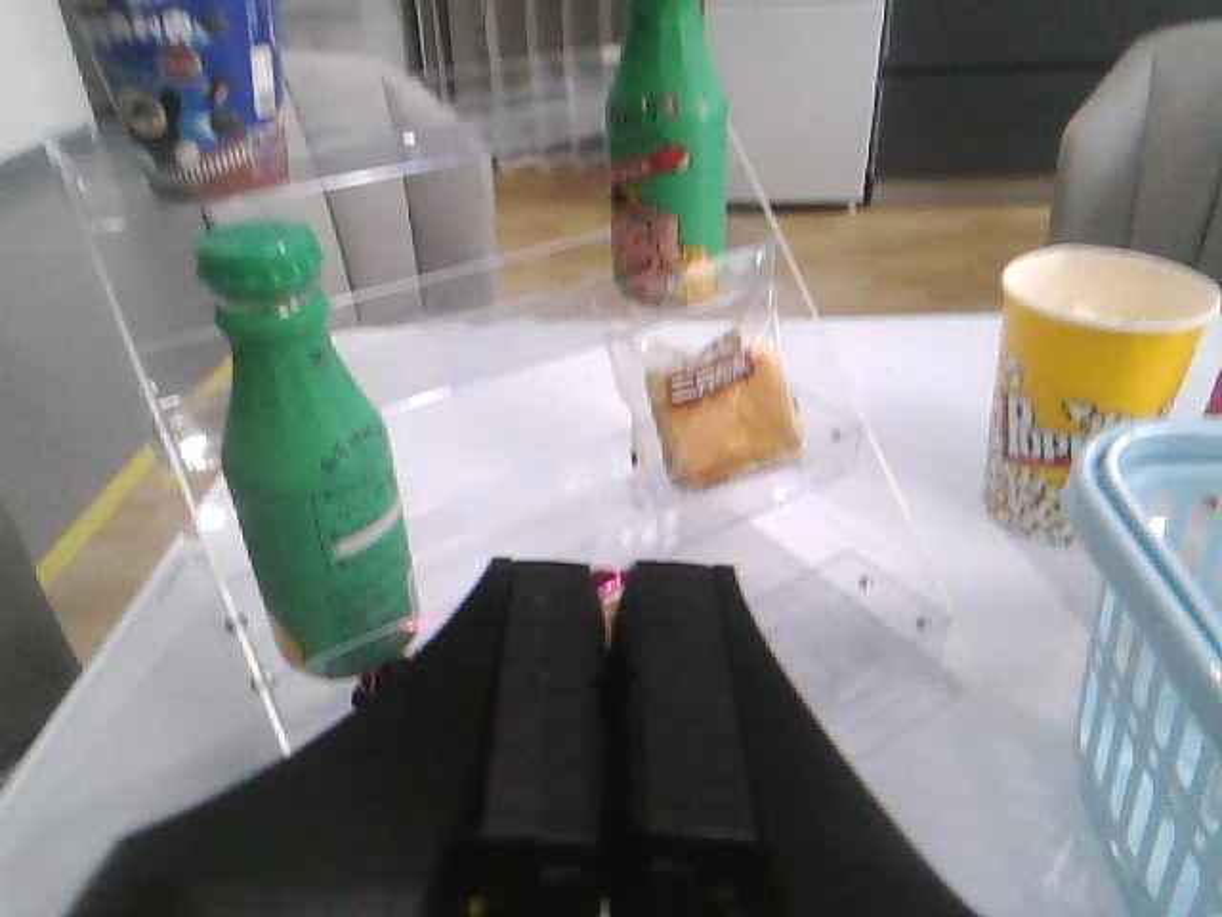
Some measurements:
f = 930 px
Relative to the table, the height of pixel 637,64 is 32.0 cm.
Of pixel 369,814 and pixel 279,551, pixel 279,551 is lower.
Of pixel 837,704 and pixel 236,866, pixel 837,704 is lower.
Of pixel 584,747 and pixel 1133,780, pixel 1133,780 is lower.
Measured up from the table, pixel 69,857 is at 0.0 cm.
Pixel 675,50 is 32.6 cm above the table.
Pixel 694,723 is 35.0 cm above the table.
